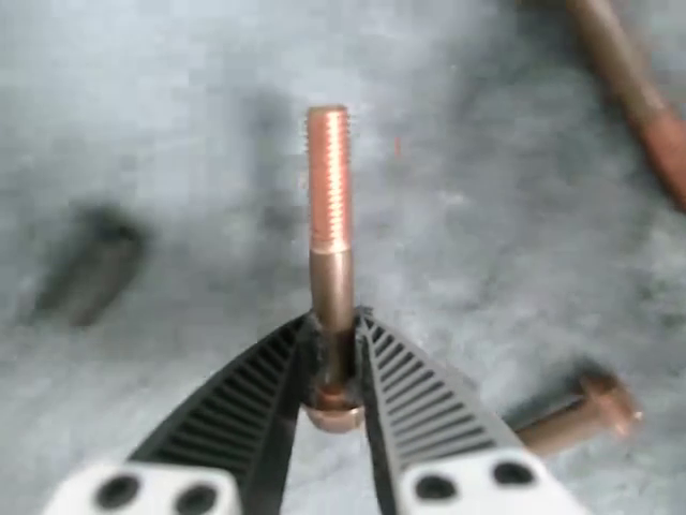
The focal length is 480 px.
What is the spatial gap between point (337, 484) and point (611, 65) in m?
0.143

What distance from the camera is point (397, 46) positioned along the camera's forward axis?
0.379ft

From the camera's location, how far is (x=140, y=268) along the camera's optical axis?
0.461ft

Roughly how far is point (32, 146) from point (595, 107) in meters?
0.145

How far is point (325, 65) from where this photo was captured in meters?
0.118

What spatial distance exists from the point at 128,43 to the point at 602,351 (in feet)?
0.496

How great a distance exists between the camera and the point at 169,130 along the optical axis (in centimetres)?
12.6

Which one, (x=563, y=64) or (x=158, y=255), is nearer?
(x=563, y=64)

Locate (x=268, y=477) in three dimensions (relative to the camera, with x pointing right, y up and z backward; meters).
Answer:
(-0.014, -0.040, -0.088)

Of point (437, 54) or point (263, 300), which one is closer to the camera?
point (437, 54)

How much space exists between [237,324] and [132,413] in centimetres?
5.0

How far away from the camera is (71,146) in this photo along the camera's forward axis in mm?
130

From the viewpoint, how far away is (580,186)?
0.406 ft

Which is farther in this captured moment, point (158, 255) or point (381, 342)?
point (158, 255)

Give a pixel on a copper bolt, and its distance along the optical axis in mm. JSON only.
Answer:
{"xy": [329, 235], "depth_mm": 106}

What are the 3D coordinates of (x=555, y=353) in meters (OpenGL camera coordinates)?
(0.061, -0.028, -0.140)

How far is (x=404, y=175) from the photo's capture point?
0.126 meters

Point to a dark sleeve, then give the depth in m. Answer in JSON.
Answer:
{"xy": [90, 268], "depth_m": 0.126}

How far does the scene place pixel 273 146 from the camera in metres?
0.126
